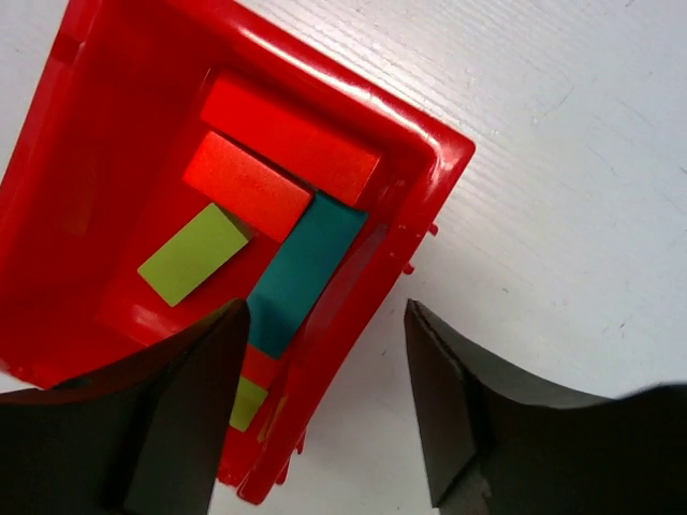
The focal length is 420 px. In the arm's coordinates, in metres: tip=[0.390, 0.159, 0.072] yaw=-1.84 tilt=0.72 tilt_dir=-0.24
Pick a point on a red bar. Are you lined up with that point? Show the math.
Red bar: at (228, 174)
Going straight down, the gripper lands at: (326, 310)
Offset right in the picture ≈ -0.042 m
Offset up in the picture ≈ 0.048 m
Picture right, in the arm's axes = (cos(yaw), sin(yaw)) = (cos(-1.84), sin(-1.84)) = (-0.266, -0.964)
Picture up, in the arm's axes = (-sin(yaw), cos(yaw)) = (0.964, -0.266)
Move = offset right · picture right + offset up · picture up = -0.042 · (-0.266, -0.964) + 0.048 · (0.964, -0.266) = (0.057, 0.028) m
Target = tip + move = (0.390, 0.159) + (0.057, 0.028) = (0.447, 0.187) m
Length of the move = √(0.057² + 0.028²) = 0.064 m
Lined up (within 0.02 m)? 0.064 ≥ 0.02, so no
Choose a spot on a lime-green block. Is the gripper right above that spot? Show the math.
Lime-green block: at (210, 238)
Going straight down, the gripper lands at: (326, 310)
Offset right in the picture ≈ -0.056 m
Offset up in the picture ≈ 0.021 m
Picture right, in the arm's axes = (cos(yaw), sin(yaw)) = (cos(-1.84), sin(-1.84)) = (-0.266, -0.964)
Picture up, in the arm's axes = (-sin(yaw), cos(yaw)) = (0.964, -0.266)
Move = offset right · picture right + offset up · picture up = -0.056 · (-0.266, -0.964) + 0.021 · (0.964, -0.266) = (0.035, 0.048) m
Target = tip + move = (0.390, 0.159) + (0.035, 0.048) = (0.425, 0.207) m
Length of the move = √(0.035² + 0.048²) = 0.059 m
Lined up (within 0.02 m)? 0.059 ≥ 0.02, so no
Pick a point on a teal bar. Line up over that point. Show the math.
Teal bar: at (290, 289)
Going straight down, the gripper lands at: (326, 310)
Offset right in the picture ≈ -0.017 m
Offset up in the picture ≈ 0.002 m
Picture right, in the arm's axes = (cos(yaw), sin(yaw)) = (cos(-1.84), sin(-1.84)) = (-0.266, -0.964)
Picture up, in the arm's axes = (-sin(yaw), cos(yaw)) = (0.964, -0.266)
Move = offset right · picture right + offset up · picture up = -0.017 · (-0.266, -0.964) + 0.002 · (0.964, -0.266) = (0.006, 0.016) m
Target = tip + move = (0.390, 0.159) + (0.006, 0.016) = (0.396, 0.175) m
Length of the move = √(0.006² + 0.016²) = 0.017 m
Lined up before the move (within 0.02 m)? 0.017 < 0.02, so yes
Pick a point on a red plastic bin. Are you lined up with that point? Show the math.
Red plastic bin: at (93, 192)
Going straight down, the gripper lands at: (326, 310)
Offset right in the picture ≈ -0.086 m
Offset up in the picture ≈ 0.041 m
Picture right, in the arm's axes = (cos(yaw), sin(yaw)) = (cos(-1.84), sin(-1.84)) = (-0.266, -0.964)
Picture up, in the arm's axes = (-sin(yaw), cos(yaw)) = (0.964, -0.266)
Move = offset right · picture right + offset up · picture up = -0.086 · (-0.266, -0.964) + 0.041 · (0.964, -0.266) = (0.062, 0.072) m
Target = tip + move = (0.390, 0.159) + (0.062, 0.072) = (0.452, 0.231) m
Length of the move = √(0.062² + 0.072²) = 0.095 m
Lined up (within 0.02 m)? 0.095 ≥ 0.02, so no
